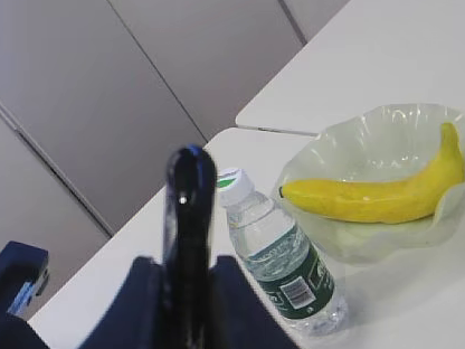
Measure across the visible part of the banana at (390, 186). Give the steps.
True size ~ 15.4 cm
Edge pixels: (318, 214), (462, 159)
Size in the image = sqrt((462 - 318)**2 + (214 - 159)**2) = 154 px
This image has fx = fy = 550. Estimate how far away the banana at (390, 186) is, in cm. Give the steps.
Depth = focal length * true size / size in the image = 550 * 15.4 / 154 = 55.0 cm
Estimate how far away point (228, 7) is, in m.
1.543
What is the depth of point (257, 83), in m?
1.648
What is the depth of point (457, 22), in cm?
79.9
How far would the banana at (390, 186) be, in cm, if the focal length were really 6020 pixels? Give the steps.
Depth = focal length * true size / size in the image = 6020 * 15.4 / 154 = 602.0 cm
